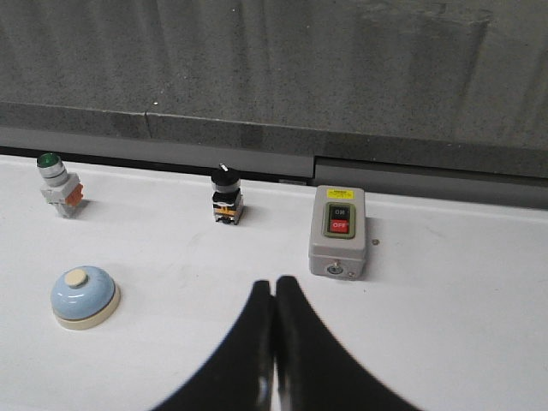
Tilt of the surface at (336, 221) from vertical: 86 degrees
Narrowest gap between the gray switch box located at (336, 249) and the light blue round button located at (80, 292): 197 mm
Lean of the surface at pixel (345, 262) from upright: 1 degree
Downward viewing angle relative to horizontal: 41 degrees
